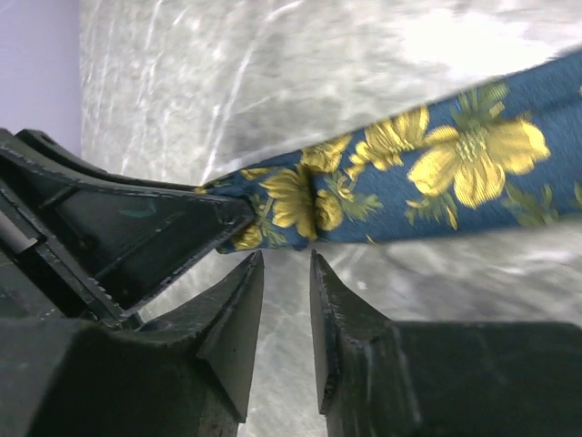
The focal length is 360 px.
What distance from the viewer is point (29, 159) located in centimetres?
14.6

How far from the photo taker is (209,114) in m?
0.259

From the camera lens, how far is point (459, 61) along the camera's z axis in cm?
12.9

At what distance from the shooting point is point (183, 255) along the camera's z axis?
0.182 metres

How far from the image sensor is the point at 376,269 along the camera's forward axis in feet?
0.557

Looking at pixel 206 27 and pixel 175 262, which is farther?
pixel 206 27

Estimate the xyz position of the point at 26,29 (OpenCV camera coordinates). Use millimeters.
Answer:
(-358, -247, 467)

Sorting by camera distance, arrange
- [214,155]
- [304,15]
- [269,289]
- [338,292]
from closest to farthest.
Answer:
[338,292] → [304,15] → [269,289] → [214,155]

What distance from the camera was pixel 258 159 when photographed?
0.735 feet

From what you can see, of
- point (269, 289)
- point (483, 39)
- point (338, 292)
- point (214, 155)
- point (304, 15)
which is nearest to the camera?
point (338, 292)

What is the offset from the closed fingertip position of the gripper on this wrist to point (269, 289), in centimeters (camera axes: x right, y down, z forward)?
(-1.3, 2.9, 8.5)

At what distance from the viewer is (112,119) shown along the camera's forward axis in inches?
16.53

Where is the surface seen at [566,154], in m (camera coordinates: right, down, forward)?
(0.080, -0.019, 0.106)

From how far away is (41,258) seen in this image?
0.505 feet

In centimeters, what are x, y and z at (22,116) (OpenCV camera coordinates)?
(-40.2, -14.5, 51.5)

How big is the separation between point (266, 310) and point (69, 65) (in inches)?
19.69

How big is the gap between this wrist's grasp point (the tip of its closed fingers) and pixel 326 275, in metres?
0.038

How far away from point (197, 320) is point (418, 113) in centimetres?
11.2

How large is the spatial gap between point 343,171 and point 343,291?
0.080 meters

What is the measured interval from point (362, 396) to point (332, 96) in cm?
15.0

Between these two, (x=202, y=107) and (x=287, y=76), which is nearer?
(x=287, y=76)

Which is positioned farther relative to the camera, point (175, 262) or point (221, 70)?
point (221, 70)

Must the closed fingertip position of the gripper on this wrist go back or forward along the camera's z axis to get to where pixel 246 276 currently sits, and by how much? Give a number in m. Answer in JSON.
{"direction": "back", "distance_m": 0.034}

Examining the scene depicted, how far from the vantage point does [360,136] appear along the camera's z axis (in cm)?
16.0

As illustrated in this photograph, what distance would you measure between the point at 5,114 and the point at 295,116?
1.717ft

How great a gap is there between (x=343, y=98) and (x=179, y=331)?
136 millimetres

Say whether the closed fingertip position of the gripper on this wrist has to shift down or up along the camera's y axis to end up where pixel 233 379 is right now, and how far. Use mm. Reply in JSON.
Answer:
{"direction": "down", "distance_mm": 24}
